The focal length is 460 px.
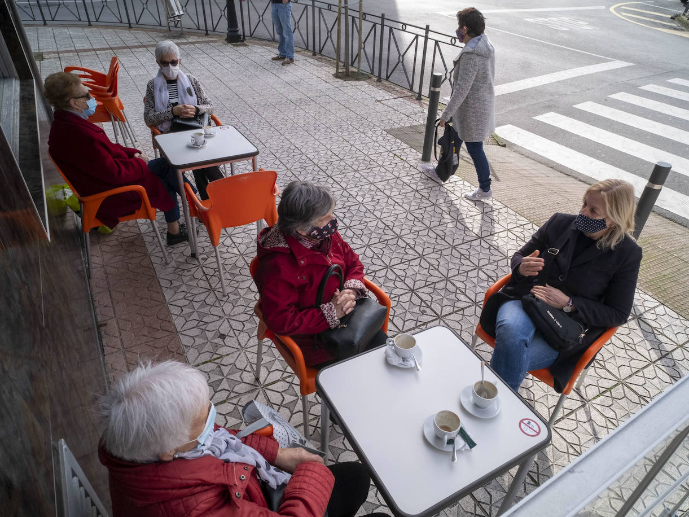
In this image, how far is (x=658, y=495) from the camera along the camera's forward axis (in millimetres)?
1201

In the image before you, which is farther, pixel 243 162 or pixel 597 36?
pixel 597 36

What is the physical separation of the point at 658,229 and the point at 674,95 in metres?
5.18

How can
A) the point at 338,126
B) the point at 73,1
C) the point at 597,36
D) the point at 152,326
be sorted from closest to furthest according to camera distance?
the point at 152,326
the point at 338,126
the point at 597,36
the point at 73,1

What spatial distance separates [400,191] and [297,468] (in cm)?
372

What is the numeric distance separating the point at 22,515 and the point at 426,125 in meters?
5.19

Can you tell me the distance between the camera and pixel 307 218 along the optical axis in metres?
2.28

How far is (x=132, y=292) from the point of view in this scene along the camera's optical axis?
3605 millimetres

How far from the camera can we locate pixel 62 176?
3.47m

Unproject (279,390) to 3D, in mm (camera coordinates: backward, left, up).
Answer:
(-2877, 402, -821)

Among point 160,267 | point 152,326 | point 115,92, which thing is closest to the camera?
point 152,326

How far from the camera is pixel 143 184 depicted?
12.2 feet

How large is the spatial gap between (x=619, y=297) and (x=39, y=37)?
500 inches

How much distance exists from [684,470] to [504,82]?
8.69 meters

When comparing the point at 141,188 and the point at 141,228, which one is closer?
the point at 141,188

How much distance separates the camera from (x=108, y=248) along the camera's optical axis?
412cm

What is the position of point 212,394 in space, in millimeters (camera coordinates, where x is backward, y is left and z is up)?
(-2814, 798, -823)

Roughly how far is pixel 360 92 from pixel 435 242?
182 inches

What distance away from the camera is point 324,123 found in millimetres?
6568

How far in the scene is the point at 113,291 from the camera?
360 cm

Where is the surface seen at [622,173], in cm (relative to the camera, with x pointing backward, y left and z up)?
(-568, -351, 107)

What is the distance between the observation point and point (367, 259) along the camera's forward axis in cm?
399

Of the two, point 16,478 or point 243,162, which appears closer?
point 16,478
